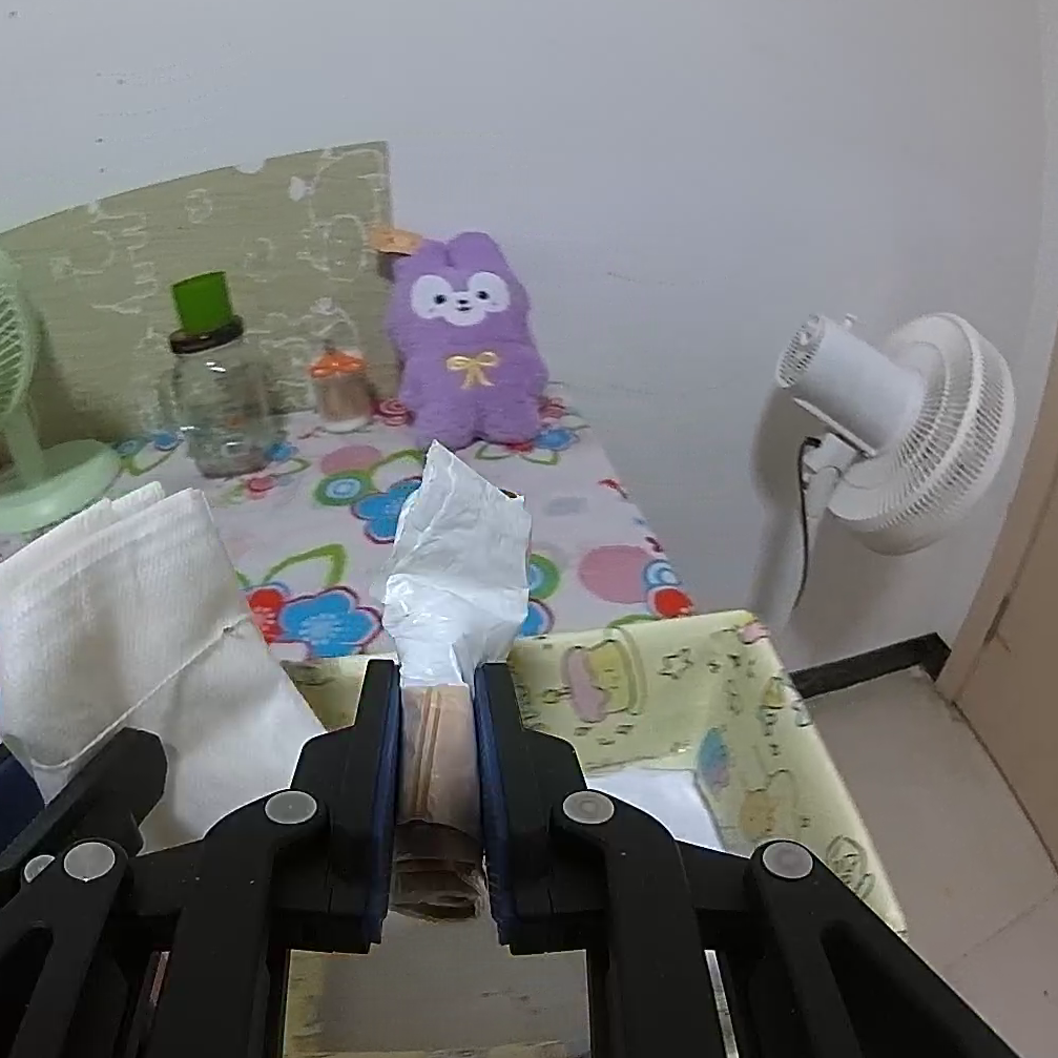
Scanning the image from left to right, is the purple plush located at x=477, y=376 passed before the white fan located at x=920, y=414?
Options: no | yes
yes
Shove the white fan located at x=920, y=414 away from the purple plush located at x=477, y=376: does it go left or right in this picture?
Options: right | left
right
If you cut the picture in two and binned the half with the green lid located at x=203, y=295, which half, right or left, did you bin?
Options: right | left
left
